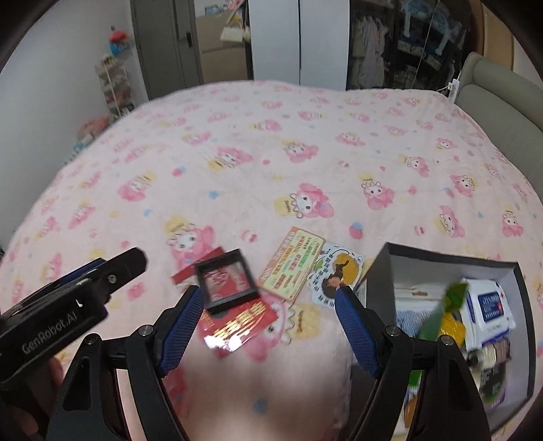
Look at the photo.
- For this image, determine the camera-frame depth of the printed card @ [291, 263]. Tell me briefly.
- Maybe 27.7 cm.
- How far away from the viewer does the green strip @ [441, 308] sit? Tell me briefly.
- Close to 13.9 cm.
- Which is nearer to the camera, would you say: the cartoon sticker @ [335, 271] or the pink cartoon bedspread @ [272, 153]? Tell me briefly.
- It's the cartoon sticker.
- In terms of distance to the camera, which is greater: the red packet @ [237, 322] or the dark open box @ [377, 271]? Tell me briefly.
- The red packet is the more distant one.
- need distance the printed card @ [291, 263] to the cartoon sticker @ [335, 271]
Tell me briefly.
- I'd say 6.1 cm.
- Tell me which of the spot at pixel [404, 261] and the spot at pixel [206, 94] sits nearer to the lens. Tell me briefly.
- The spot at pixel [404, 261] is closer to the camera.
